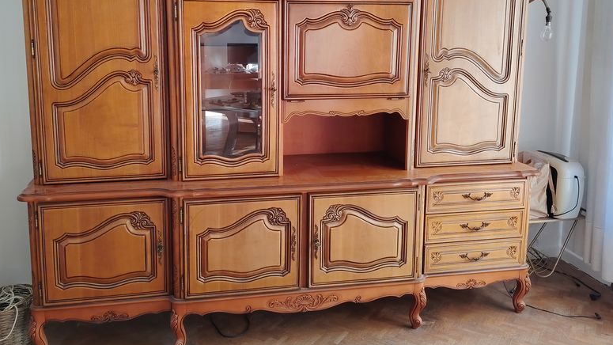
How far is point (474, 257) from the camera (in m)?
2.871
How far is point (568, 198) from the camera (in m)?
3.289
